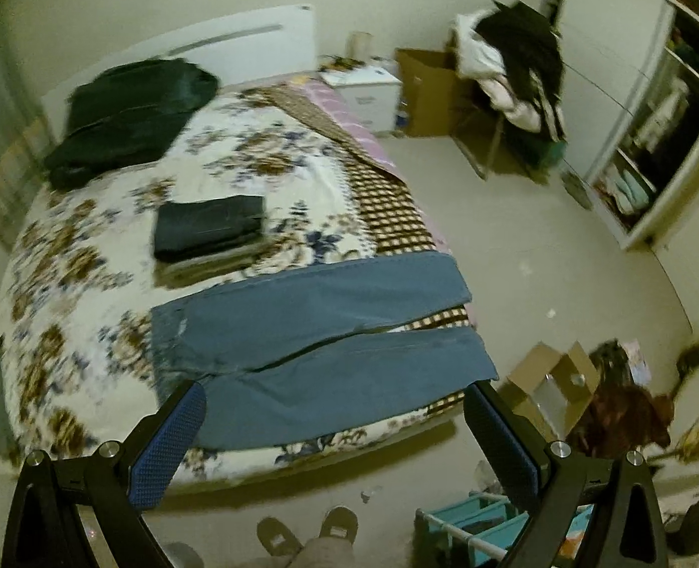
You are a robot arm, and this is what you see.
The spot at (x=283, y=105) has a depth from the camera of 1.39 m.
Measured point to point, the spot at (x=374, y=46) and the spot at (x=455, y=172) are 1.16 m apart.
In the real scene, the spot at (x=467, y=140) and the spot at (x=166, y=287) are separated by 2.44 m, point to point.
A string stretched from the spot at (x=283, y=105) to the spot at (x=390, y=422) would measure 1.52 m.
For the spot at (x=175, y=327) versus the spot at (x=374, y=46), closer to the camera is the spot at (x=175, y=327).
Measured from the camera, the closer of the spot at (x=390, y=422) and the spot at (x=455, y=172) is the spot at (x=390, y=422).
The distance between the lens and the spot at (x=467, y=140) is 2.26 m.
